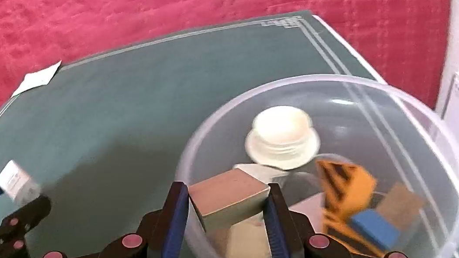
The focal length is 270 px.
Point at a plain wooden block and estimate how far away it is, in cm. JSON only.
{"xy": [228, 197], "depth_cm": 10.9}
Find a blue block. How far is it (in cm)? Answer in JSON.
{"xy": [367, 223], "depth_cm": 12.9}
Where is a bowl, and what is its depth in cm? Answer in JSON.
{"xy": [370, 124], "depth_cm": 24.0}
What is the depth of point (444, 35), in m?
0.595
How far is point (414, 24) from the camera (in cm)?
58.3
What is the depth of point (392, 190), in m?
0.159
